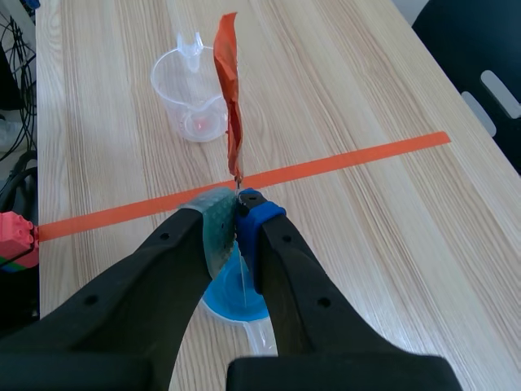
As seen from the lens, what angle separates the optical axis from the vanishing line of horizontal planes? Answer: 65 degrees
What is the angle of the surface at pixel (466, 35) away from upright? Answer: 18 degrees
